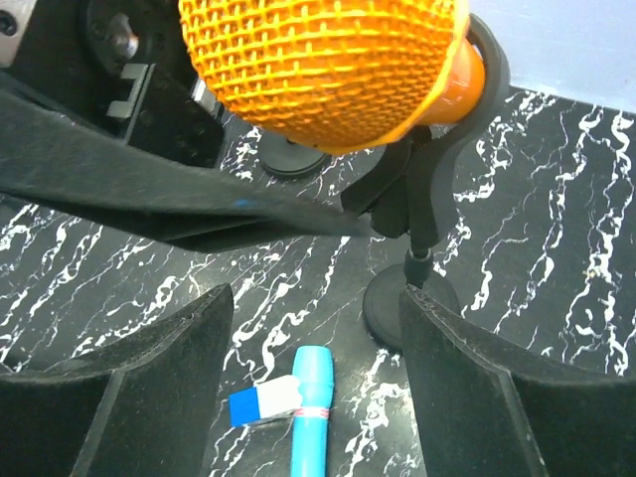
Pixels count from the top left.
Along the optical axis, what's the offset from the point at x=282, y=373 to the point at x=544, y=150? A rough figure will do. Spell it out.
Ninety-two millimetres
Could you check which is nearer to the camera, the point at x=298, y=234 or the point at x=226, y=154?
The point at x=298, y=234
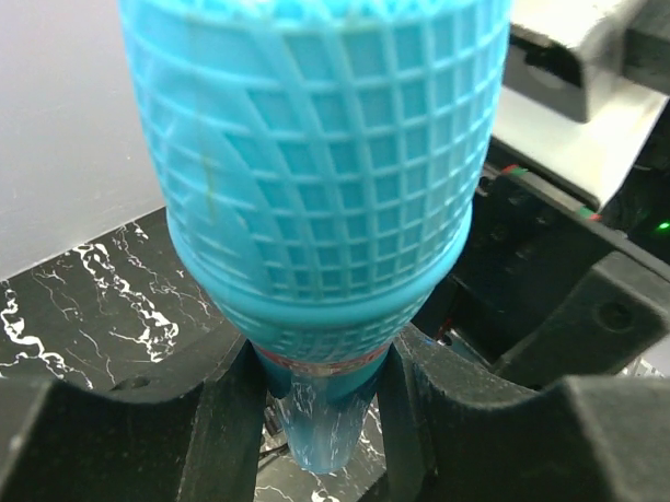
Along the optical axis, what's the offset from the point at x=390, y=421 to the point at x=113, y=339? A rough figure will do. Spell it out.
Four hundred eighty-five millimetres
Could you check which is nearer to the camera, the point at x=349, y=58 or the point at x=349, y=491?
The point at x=349, y=58
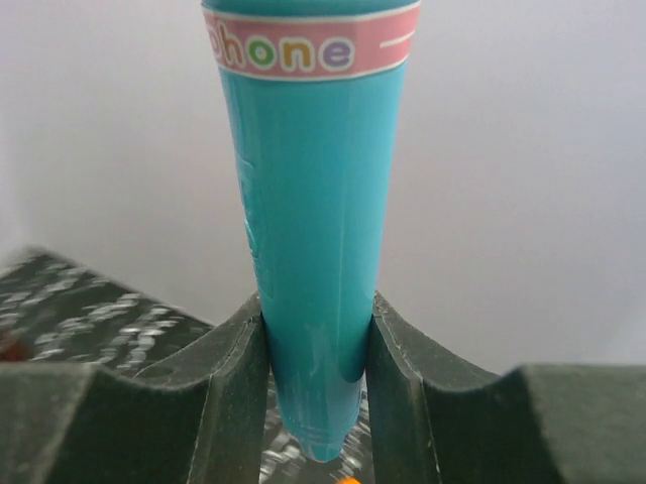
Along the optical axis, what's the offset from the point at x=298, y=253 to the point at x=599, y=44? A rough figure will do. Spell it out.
Three hundred forty-three millimetres
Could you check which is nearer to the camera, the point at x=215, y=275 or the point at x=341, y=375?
The point at x=341, y=375
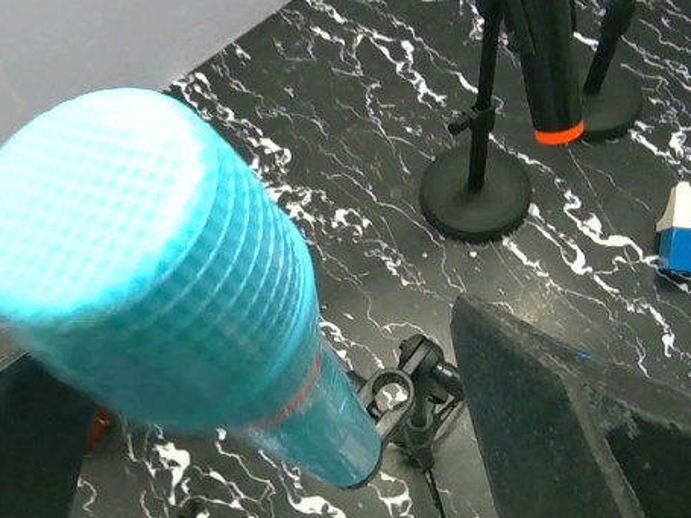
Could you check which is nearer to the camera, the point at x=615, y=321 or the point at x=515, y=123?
The point at x=615, y=321
